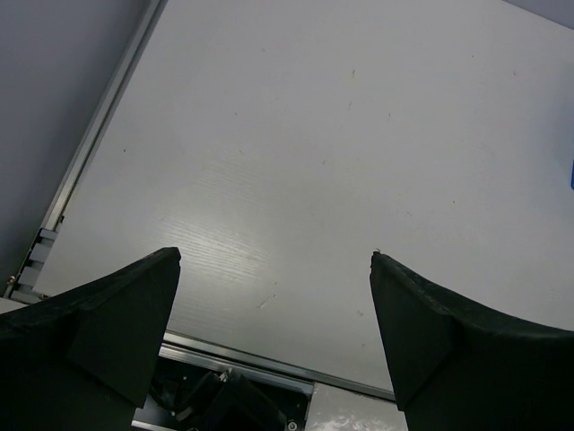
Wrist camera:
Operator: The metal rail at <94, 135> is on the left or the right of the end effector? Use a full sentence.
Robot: To reach the metal rail at <94, 135>, the hand has to go left.
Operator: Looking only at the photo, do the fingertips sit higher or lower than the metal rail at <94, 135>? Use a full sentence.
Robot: The fingertips are lower in the photo.
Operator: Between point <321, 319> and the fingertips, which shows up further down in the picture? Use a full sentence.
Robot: Point <321, 319> is further down in the picture.
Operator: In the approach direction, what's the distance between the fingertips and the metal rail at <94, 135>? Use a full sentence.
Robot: Along the tool axis, the metal rail at <94, 135> sits beyond the tool tip by 11.6 inches.
